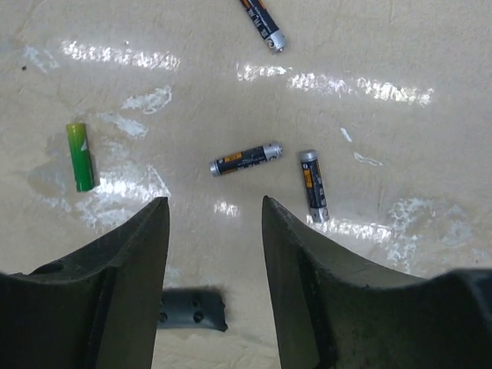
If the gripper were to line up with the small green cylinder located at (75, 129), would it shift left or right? Left.
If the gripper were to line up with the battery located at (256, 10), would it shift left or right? Right.
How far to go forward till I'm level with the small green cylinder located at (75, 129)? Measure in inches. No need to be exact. 3 in.
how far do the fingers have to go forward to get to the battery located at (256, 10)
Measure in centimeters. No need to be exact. 10 cm.
